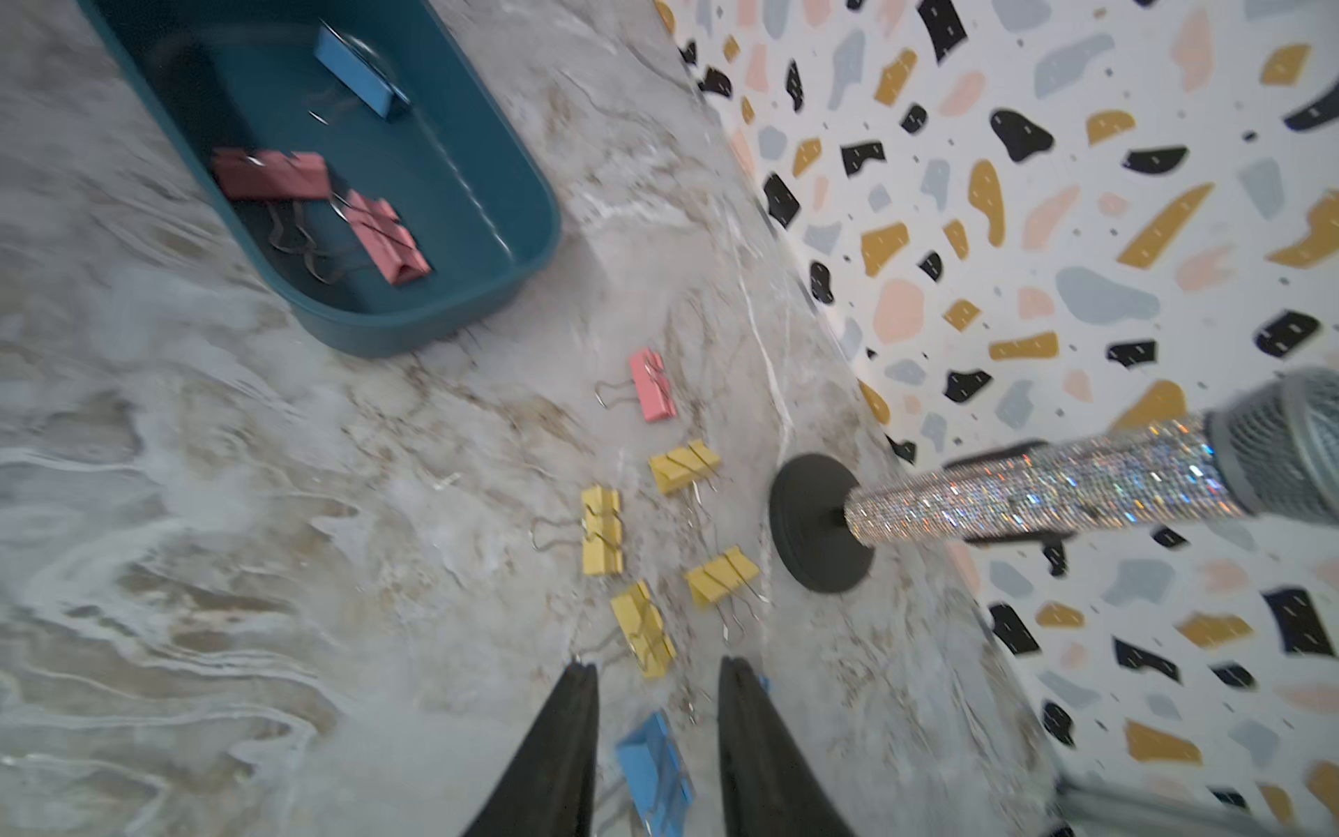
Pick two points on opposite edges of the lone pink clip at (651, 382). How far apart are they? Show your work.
True size ≈ 5.3 cm
Edges: (642, 350), (662, 420)
Size in pixels = sqrt((662 - 642)^2 + (420 - 350)^2) = 73 px
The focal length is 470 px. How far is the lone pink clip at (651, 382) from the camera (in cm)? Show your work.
Depth = focal length * true size / size in pixels = 470 * 5.3 / 73 = 34.1 cm
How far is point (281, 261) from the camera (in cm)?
27.3
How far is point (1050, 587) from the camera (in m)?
0.46
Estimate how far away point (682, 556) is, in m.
0.34
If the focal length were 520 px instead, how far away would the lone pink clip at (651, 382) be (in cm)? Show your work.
Depth = focal length * true size / size in pixels = 520 * 5.3 / 73 = 37.8 cm
